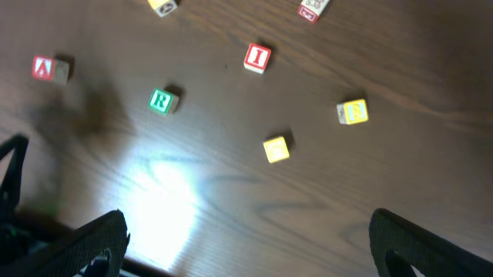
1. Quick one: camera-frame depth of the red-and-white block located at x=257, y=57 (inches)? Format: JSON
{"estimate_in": 13.6}
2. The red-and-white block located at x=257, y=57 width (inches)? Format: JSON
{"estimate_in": 1.2}
